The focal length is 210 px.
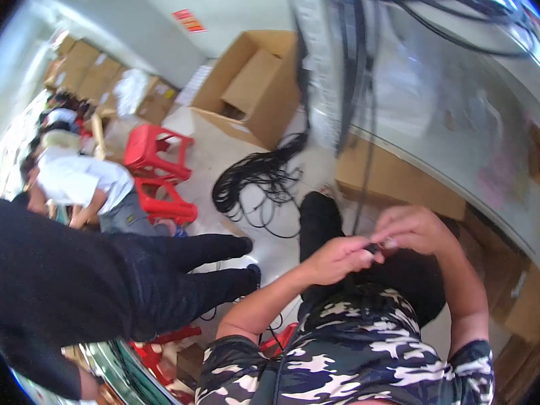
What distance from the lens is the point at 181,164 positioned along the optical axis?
1296 mm

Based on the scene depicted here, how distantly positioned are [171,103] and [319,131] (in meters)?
1.397

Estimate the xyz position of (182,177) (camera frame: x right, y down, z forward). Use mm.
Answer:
(-631, -179, 1399)

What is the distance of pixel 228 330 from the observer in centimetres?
32.2

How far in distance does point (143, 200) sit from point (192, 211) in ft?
1.094

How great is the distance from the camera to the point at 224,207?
1263 millimetres

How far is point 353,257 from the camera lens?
0.257 metres

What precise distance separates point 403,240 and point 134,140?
138.9cm

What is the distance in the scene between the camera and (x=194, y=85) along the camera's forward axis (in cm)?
152.4

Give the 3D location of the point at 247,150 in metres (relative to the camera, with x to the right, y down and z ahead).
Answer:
(-0.142, -0.317, 1.247)

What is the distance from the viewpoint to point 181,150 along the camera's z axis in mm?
1331

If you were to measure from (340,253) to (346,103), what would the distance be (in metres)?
0.336

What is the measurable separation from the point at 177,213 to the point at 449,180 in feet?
4.339

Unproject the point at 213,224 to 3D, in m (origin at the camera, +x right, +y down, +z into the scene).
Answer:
(-0.352, 0.139, 1.260)

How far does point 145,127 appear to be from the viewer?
1.033 metres

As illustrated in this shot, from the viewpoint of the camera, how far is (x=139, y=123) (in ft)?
4.786

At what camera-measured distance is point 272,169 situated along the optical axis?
3.875 ft
